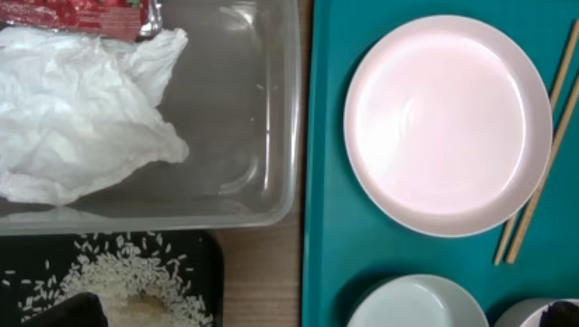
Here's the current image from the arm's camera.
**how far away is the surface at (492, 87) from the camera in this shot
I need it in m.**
Approximately 0.394 metres.

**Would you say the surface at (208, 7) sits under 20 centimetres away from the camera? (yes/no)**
No.

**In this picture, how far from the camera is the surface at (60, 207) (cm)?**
Approximately 33.9 centimetres.

